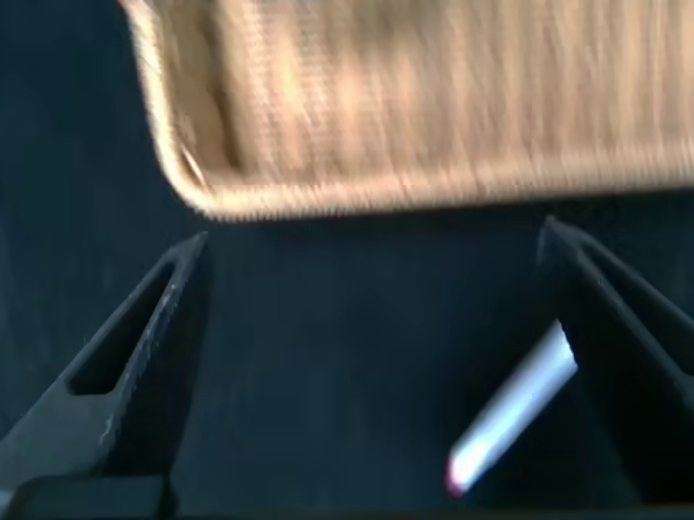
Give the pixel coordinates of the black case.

I can't spot any black case.

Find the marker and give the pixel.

512,419

